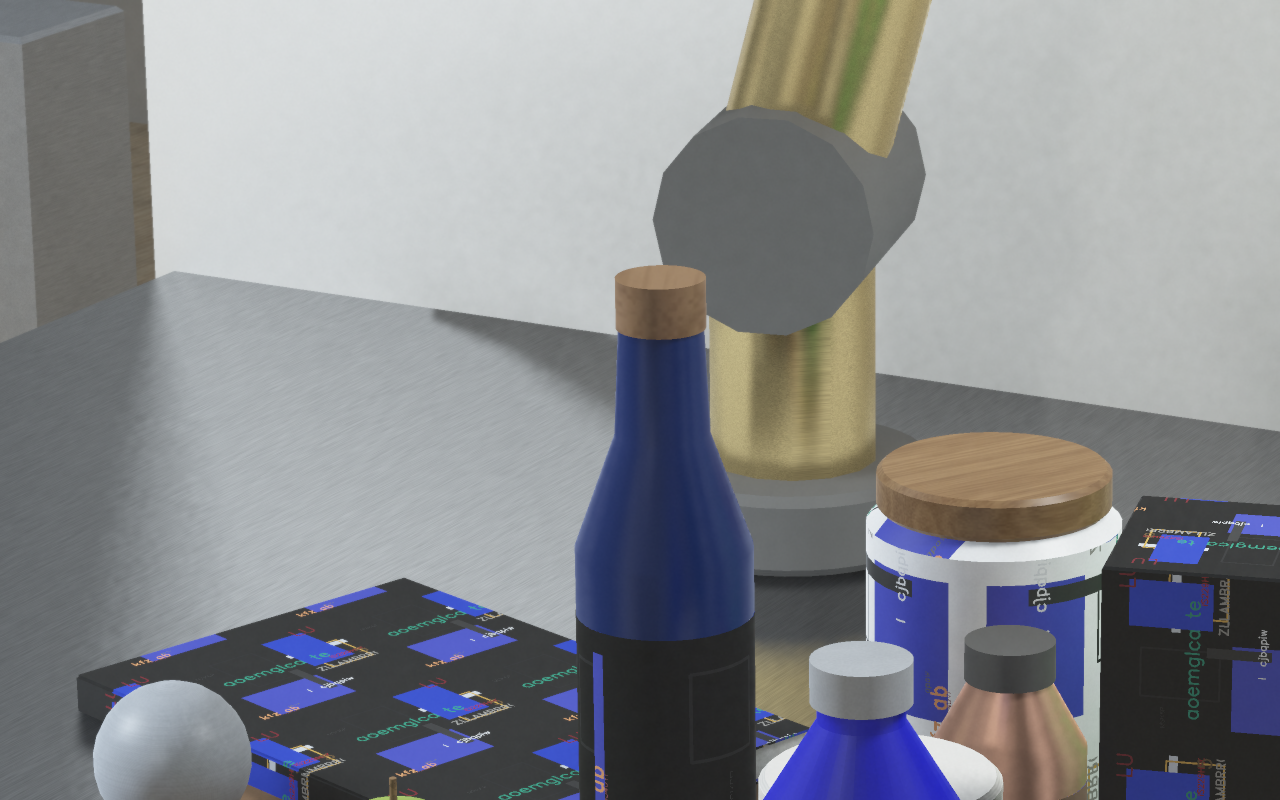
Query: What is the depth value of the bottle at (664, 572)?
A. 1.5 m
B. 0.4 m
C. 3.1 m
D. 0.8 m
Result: A
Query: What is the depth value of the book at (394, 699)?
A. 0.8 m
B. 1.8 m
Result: B
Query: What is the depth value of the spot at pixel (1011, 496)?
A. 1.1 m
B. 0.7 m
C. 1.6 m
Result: C
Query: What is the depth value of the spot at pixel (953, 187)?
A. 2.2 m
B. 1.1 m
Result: A
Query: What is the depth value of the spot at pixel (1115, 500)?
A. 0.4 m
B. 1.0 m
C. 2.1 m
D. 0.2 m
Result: C
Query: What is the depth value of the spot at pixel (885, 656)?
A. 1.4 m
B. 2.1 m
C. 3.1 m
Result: A
